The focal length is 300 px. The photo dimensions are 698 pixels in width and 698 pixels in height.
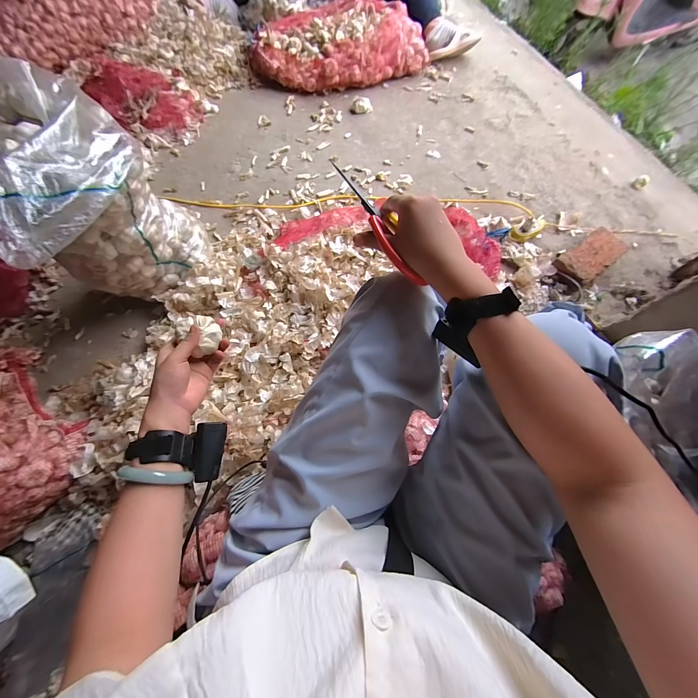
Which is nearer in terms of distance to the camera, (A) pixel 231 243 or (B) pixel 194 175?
(A) pixel 231 243

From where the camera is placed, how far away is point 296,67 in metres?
1.19

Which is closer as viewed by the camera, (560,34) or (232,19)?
(232,19)

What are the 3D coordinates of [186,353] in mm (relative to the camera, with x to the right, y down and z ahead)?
(-209, 5, 383)

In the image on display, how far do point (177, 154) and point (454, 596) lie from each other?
4.854 ft

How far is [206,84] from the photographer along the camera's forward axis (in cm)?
123.7

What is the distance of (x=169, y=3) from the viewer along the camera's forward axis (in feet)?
4.17

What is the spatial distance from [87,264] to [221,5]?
148.6 cm

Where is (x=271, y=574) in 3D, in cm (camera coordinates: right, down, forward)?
(-7.4, 21.7, 28.7)

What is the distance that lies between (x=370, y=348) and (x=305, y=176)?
985 millimetres

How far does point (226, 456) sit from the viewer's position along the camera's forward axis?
623 millimetres

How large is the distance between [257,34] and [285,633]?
1.79m

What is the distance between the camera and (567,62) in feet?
5.82

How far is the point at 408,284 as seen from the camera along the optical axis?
1.148 feet

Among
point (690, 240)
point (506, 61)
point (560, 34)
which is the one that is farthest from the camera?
point (560, 34)

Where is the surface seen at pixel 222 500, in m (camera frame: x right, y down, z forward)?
(-0.254, 0.305, 0.598)

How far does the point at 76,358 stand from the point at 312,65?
4.464ft

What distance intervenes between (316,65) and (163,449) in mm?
1510

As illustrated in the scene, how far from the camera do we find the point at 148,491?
31.4 cm

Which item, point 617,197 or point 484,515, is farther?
point 617,197

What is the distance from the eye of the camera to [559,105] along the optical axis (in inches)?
47.42

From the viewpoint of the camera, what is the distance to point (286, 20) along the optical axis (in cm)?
128.2

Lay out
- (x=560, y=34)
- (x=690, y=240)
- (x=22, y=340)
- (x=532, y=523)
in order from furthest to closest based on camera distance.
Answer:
(x=560, y=34) > (x=690, y=240) > (x=22, y=340) > (x=532, y=523)
